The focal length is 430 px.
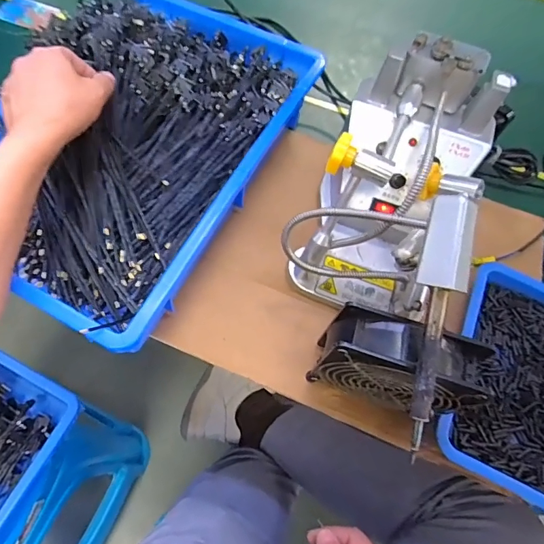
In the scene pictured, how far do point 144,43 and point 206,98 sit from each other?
0.097 m

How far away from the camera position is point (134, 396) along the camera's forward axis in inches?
43.05

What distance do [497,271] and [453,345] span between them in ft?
0.566

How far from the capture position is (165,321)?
45.0 centimetres

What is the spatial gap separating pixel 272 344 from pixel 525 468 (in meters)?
0.247

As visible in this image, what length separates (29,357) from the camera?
3.252 ft

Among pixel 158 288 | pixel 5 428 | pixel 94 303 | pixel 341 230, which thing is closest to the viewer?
pixel 158 288

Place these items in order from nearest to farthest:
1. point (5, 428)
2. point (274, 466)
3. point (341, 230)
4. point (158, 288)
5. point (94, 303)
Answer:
point (158, 288), point (94, 303), point (341, 230), point (5, 428), point (274, 466)

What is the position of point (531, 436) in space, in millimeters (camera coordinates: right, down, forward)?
(236, 149, 425)

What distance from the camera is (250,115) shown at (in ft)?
1.589

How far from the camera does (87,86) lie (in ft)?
1.263

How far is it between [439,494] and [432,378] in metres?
0.379

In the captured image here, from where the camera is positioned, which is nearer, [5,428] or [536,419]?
[536,419]

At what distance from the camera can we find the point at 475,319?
0.469m

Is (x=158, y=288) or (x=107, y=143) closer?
(x=158, y=288)

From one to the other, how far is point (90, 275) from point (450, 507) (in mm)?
538

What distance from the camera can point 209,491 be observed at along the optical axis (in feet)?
1.998

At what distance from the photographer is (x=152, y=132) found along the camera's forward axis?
49.9 centimetres

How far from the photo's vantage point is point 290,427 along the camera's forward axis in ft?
2.324

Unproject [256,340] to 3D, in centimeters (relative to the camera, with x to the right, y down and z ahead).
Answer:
(-1.8, 6.9, 45.1)

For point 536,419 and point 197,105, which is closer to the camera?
point 536,419

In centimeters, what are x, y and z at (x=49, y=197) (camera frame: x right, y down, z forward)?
(-23.7, -7.9, 43.7)

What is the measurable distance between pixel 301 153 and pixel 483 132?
0.690ft
